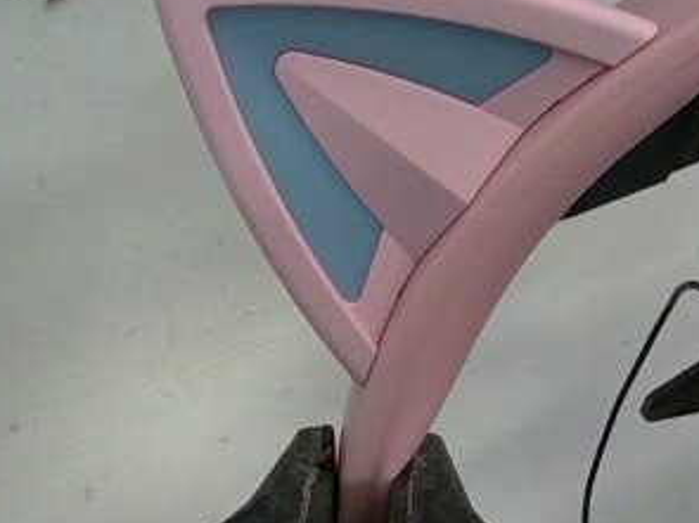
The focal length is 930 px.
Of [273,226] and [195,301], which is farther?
[195,301]

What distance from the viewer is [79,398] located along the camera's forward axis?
1.430 ft

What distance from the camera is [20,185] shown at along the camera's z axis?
0.458 metres

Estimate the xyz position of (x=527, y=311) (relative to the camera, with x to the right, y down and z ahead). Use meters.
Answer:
(0.100, 0.028, 0.516)

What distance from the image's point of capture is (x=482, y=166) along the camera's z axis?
10.6 cm

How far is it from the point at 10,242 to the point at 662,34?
0.398m

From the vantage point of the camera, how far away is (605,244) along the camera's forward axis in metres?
0.544

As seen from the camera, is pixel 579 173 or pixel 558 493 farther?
pixel 558 493

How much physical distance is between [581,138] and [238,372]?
37.2cm

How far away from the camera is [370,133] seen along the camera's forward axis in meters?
0.107

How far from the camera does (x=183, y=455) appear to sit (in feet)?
1.446

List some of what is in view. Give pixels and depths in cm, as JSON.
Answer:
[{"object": "cat ear", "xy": [358, 84], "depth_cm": 10.5}, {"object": "pink headband", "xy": [664, 43], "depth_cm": 10.0}]

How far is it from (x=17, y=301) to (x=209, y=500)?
0.129 metres

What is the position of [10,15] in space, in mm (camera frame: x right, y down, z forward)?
(-167, -121, 483)

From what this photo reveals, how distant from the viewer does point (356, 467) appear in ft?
0.393

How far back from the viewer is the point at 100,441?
0.432 m

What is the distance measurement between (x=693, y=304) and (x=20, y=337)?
0.377 metres

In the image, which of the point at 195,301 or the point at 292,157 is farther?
the point at 195,301
